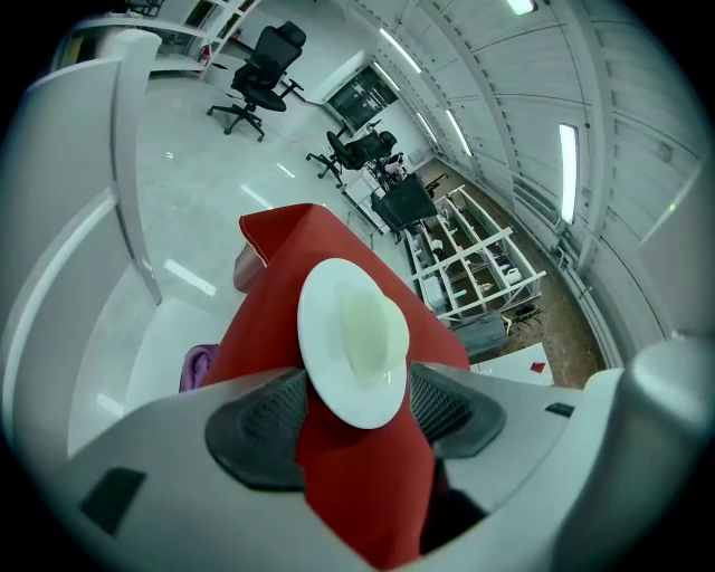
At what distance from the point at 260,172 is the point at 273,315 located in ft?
5.482

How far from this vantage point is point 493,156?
2.558 meters

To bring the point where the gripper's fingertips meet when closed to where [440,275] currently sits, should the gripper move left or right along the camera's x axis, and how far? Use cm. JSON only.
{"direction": "right", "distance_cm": 152.2}

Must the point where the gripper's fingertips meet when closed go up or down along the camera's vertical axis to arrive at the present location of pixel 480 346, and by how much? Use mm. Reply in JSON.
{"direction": "down", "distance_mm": 764}

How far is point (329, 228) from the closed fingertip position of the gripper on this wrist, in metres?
0.160

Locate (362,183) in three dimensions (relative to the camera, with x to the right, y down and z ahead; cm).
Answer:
(8.3, -143.9, 211.0)

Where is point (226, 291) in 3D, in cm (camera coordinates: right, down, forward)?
(-65.0, 1.7, 72.0)

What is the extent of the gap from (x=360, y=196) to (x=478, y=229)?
277.0 cm

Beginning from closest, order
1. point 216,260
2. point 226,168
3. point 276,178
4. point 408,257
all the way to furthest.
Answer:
point 216,260 → point 226,168 → point 276,178 → point 408,257

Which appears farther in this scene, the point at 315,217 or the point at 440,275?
the point at 440,275

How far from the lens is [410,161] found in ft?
14.891

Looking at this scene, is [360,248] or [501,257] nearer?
[360,248]

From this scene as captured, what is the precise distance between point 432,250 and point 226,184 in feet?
10.601

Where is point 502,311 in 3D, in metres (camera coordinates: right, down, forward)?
(2.287, 0.369, 2.152)

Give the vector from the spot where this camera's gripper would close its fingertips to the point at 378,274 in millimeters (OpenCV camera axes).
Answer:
(25, -74, 141)

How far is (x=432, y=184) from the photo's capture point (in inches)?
132.91

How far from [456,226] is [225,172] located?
4.111 m

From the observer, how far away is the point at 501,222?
2.839 m

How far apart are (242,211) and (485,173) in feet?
17.941

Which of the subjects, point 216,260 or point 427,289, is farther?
point 427,289

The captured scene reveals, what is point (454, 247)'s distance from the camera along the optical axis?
2.890m

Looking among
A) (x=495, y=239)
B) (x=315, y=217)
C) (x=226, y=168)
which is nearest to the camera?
(x=315, y=217)

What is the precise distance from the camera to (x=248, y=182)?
105.0 cm

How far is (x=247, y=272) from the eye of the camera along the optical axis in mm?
279

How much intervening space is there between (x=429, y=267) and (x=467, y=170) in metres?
3.912

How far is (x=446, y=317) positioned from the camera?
2.369 m

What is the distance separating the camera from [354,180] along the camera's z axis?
217.5 cm
